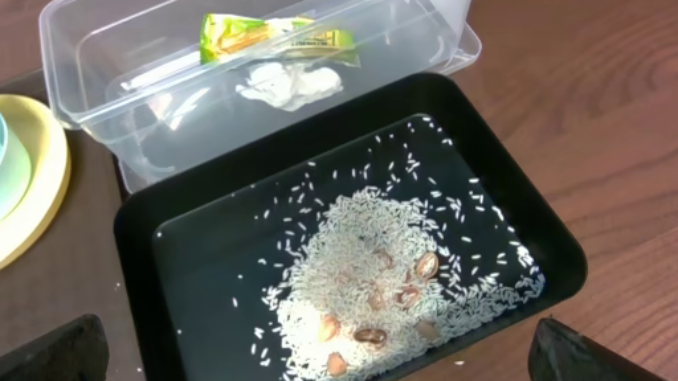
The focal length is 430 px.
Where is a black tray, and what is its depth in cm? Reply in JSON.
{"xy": [186, 263], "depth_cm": 32.0}
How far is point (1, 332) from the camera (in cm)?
31.4
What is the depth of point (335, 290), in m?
0.295
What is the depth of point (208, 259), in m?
0.318
